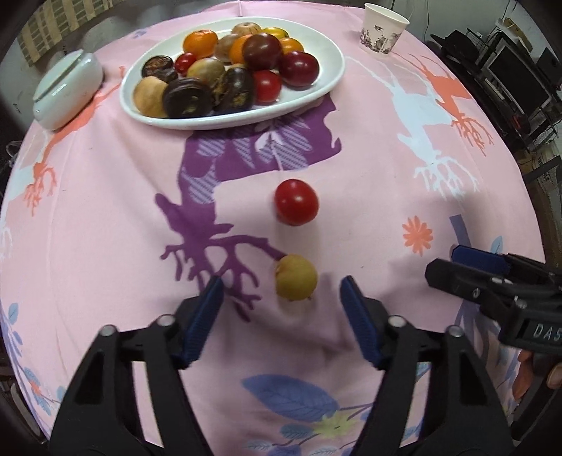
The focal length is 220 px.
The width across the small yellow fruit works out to 2.5 cm.
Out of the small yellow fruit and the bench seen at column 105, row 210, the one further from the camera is the bench.
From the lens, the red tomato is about 13.3 cm away.
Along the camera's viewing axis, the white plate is 18.1 cm out.
